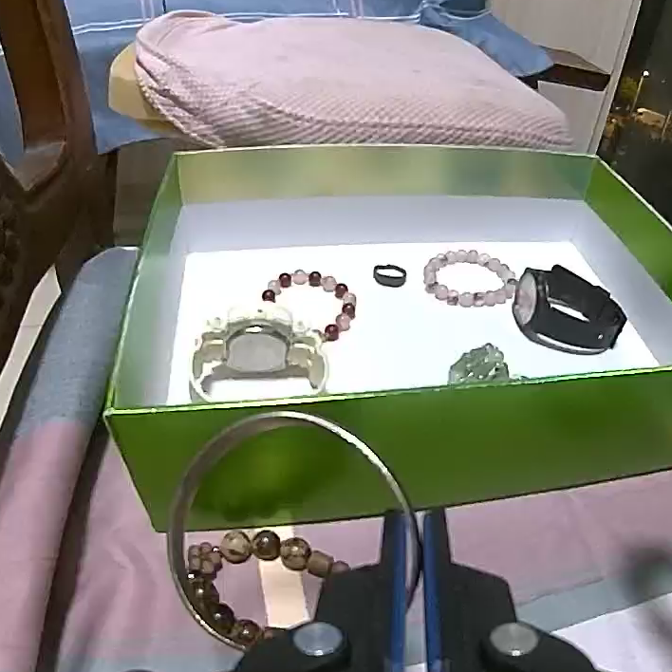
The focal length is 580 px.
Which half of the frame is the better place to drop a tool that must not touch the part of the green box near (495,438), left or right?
left

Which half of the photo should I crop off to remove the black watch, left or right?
right

